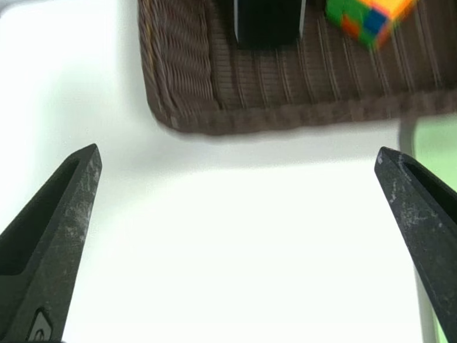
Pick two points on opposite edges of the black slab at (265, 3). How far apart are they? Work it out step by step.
Physical size ≈ 6.1 cm
Edges: (233, 3), (305, 3)
Size in pixels = 305 - 233 = 72 px
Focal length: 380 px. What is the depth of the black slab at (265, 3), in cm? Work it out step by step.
Distance = focal length * physical size / size in pixels = 380 * 6.1 / 72 = 32.2 cm
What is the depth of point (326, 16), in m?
0.36
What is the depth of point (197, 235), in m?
0.36
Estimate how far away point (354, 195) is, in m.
0.34
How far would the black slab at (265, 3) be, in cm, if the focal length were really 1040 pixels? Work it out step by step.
Distance = focal length * physical size / size in pixels = 1040 * 6.1 / 72 = 88.1 cm
